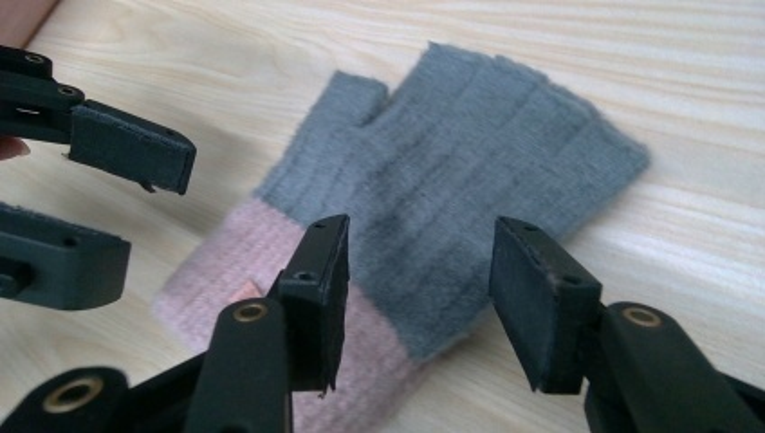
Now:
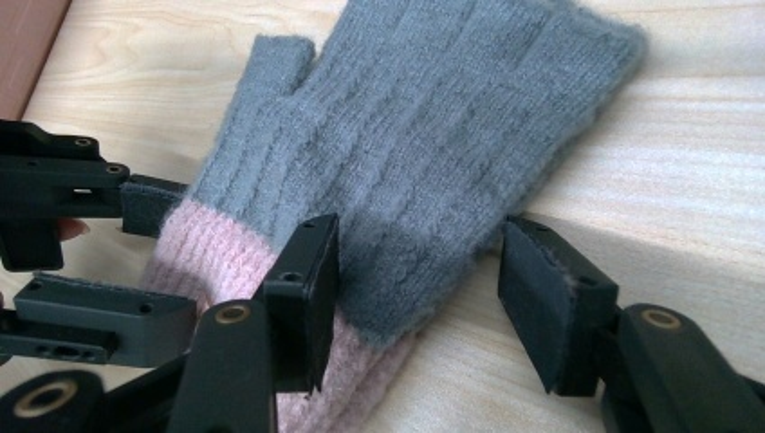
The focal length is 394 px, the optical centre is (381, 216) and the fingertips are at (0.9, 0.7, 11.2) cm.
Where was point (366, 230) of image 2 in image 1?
[414, 260]
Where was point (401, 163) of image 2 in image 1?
[452, 211]
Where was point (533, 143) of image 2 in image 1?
[562, 216]
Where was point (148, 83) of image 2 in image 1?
[175, 75]
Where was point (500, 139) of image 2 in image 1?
[537, 208]
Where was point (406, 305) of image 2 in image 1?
[448, 329]
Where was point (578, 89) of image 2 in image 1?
[602, 183]
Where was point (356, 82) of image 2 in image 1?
[422, 133]
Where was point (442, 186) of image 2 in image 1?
[486, 236]
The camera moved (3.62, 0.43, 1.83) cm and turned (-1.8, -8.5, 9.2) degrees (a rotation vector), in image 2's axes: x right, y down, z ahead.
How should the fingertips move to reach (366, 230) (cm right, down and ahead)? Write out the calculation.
Match in image 1: (414, 260)
Lens distortion: small
Corrected for the turn = (414, 260) rotated by (1.8, 8.5, -9.2) degrees = (479, 238)
Parallax in x = 479 - 366 = 113 px
Pixels from centre = 479 - 381 = 98 px
Depth = (focal length × move right - pixels from centre × move ahead) / parallax = (394 × 3.62 - 98 × 1.83) / 113 = (1426.28 - 179.34) / 113 = 1246.94 / 113 = 11.0 cm
Right of the camera = (x - centre x) × depth / focal length = (366 - 381) × 11.0 / 394 = -0.4 cm
Down from the camera = (y - centre y) × depth / focal length = (230 - 216) × 11.0 / 394 = 0.4 cm
Offset = (right, down, depth) - fingertips = (-0.4, 0.4, 11.0) - (0.9, 0.7, 11.2) = (-1.3, -0.3, -0.2) cm
Between the fingers? yes
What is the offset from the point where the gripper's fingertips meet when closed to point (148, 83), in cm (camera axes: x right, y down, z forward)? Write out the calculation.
Match in image 1: (175, 75)
Lens distortion: small
Corrected for the turn = (175, 75) rotated by (1.8, 8.5, -9.2) degrees = (224, 99)
Parallax in x = 224 - 148 = 76 px
Pixels from centre = 224 - 381 = -157 px
Depth = (focal length × move right - pixels from centre × move ahead) / parallax = (394 × 3.62 - (-157) × 1.83) / 76 = (1426.28 - (-287.31)) / 76 = 1713.59 / 76 = 22.5 cm
Right of the camera ≈ -13.4 cm
Down from the camera ≈ -7.7 cm
Offset = (right, down, depth) - fingertips = (-13.4, -7.7, 22.5) - (0.9, 0.7, 11.2) = (-14.3, -8.4, 11.3) cm
Between the fingers? no
